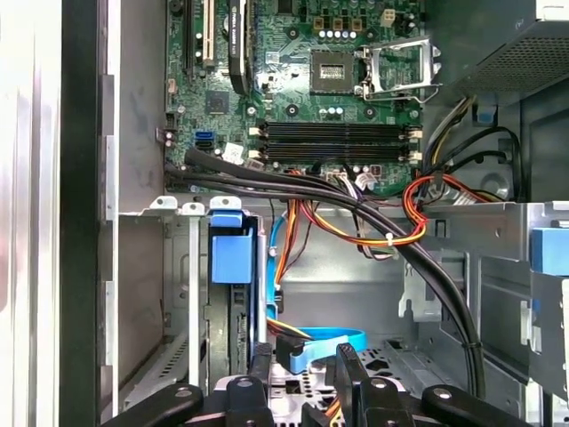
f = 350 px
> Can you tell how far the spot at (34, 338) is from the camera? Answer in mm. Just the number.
348
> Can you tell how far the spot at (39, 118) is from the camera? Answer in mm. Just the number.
347
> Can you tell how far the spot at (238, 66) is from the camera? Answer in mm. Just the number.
269
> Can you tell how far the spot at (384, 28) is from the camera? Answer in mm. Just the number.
338
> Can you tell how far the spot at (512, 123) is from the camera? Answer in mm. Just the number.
350
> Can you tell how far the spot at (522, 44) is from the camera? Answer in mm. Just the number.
231
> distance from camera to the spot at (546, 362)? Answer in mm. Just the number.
180
